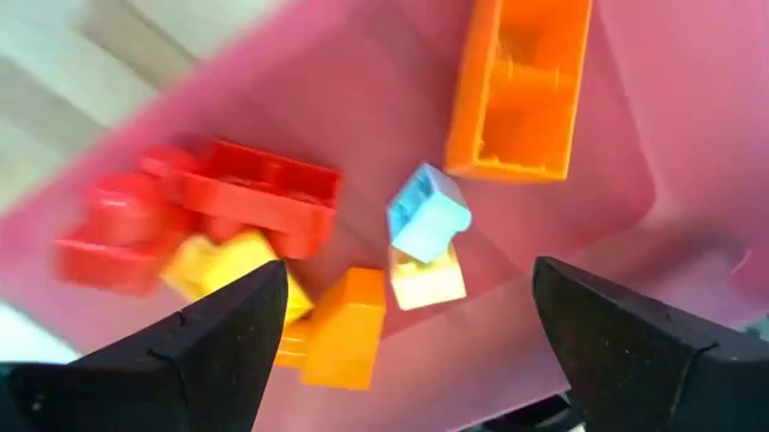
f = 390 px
### Would the blue brick seen at column 428, row 214 go between two walls 20 millimetres apart? Answer in JSON.
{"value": false}

### How far does the pink tray seen at column 327, row 90 lie from the point of view of this shot, in millimeters? Answer in JSON.
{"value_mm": 173}

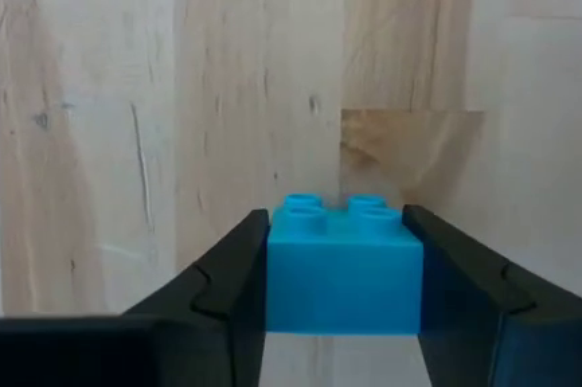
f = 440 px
### Would the smaller teal brick seen at column 343, row 251 go between two walls 41 millimetres apart? Answer in JSON.
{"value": true}

### How far does the smaller teal brick seen at column 343, row 251 lie from the point of view of this shot, in millimeters? Answer in JSON.
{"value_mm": 84}

